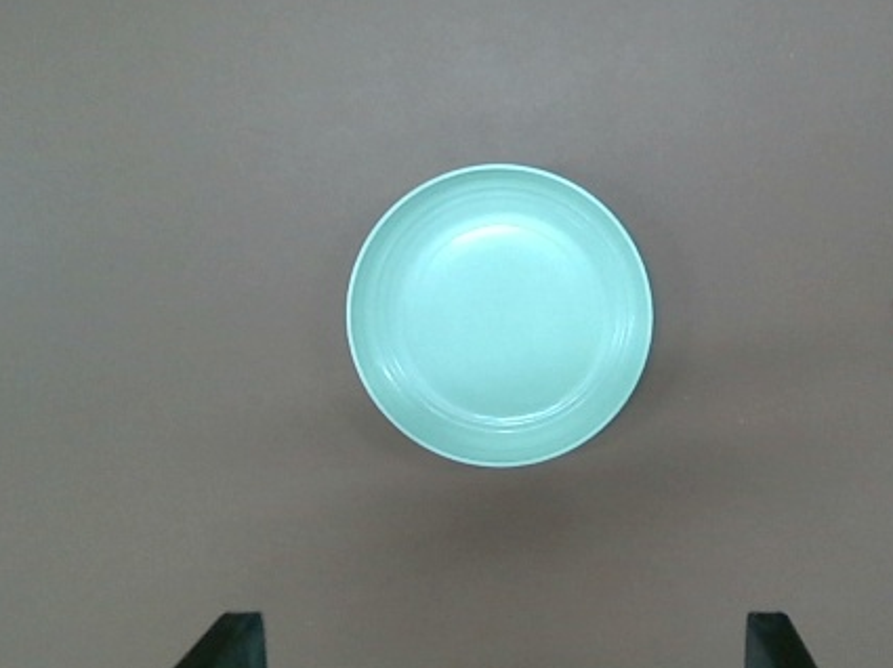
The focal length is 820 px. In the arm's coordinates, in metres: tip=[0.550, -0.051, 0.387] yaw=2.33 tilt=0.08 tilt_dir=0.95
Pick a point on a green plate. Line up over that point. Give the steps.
Green plate: pixel (503, 314)
Going straight down, the gripper lands at: (535, 320)
Gap right in the image ≈ -0.021 m
Gap up in the image ≈ 0.004 m
Image right, in the arm's axes = (cos(yaw), sin(yaw)) = (cos(2.33), sin(2.33)) = (-0.688, 0.725)
Image up, in the arm's axes = (-sin(yaw), cos(yaw)) = (-0.725, -0.688)
Move = gap right · image right + gap up · image up = -0.021 · (-0.688, 0.725) + 0.004 · (-0.725, -0.688) = (0.012, -0.018) m
Goal = tip + move = (0.550, -0.051) + (0.012, -0.018) = (0.562, -0.069) m
Length of the move = √(0.012² + (-0.018)²) = 0.022 m
Lined up before moving (within 0.02 m)? 0.022 ≥ 0.02, so no
